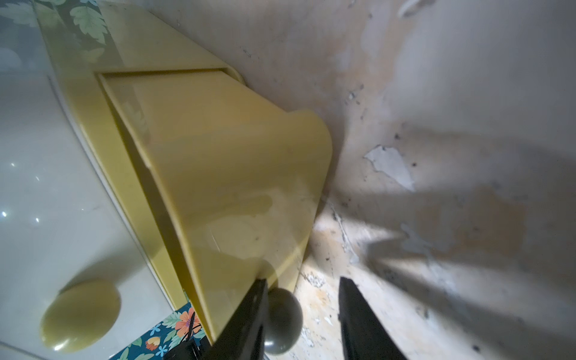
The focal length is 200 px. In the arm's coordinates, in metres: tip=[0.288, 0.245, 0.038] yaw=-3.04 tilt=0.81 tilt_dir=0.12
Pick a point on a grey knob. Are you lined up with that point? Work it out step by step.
Grey knob: at (281, 321)
Going straight down, the gripper lands at: (336, 254)
Gap right in the image ≈ -0.001 m
Gap up in the image ≈ -0.013 m
Image right, in the arm's axes = (cos(yaw), sin(yaw)) = (cos(-3.04), sin(-3.04)) = (-0.995, -0.101)
Image up, in the arm's axes = (-sin(yaw), cos(yaw)) = (0.101, -0.995)
Move = gap right × image right + gap up × image up = -0.001 × (-0.995, -0.101) + (-0.013) × (0.101, -0.995) = (0.000, 0.013) m
New position = tip + move = (0.288, 0.245) + (0.000, 0.013) = (0.288, 0.258) m
Length of the move = √(0.000² + 0.013²) = 0.013 m
Lined up (within 0.02 m)? 0.013 < 0.02, so yes
